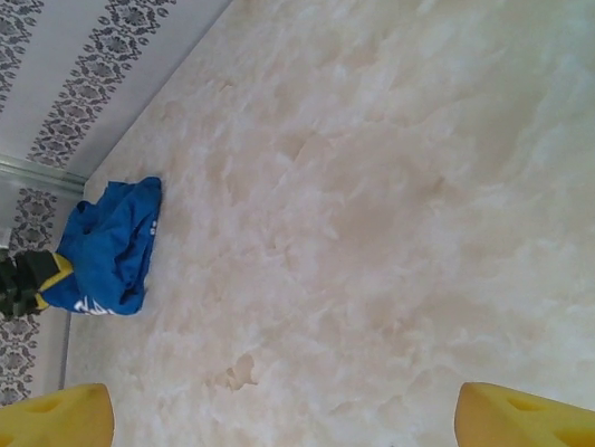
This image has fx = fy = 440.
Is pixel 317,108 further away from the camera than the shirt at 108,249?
no
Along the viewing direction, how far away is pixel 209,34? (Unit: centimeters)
55.8 cm from the camera.
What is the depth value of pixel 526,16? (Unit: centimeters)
About 24.4 cm.
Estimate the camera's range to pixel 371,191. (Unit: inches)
Somewhere near 11.8 in.
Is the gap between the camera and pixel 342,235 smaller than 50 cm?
yes
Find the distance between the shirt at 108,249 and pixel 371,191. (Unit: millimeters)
Roughly 355 mm in a straight line.
